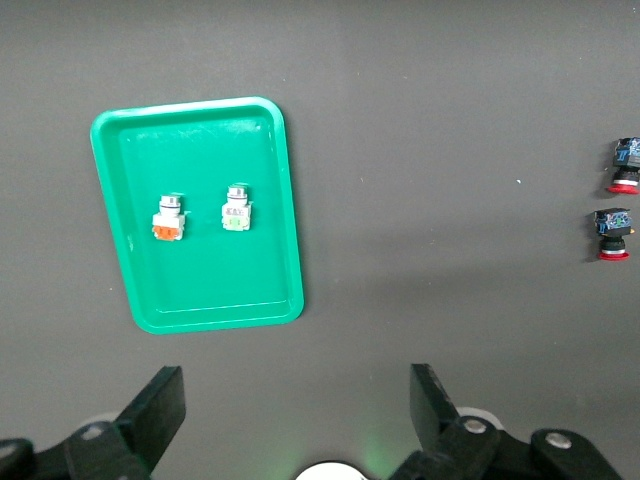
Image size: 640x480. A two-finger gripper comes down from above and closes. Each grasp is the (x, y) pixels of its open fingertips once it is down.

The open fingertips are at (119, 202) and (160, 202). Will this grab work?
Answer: No

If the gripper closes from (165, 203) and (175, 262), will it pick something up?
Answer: No

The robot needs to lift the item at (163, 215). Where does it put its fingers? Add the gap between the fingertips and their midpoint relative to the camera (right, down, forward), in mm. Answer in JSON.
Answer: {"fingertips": [[151, 213], [192, 217]], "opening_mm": 60, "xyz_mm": [-223, -43, 572]}

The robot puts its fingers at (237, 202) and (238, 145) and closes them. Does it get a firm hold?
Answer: No

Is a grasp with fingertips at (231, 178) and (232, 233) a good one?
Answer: Yes

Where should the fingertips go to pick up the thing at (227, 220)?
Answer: [[219, 205], [258, 207]]

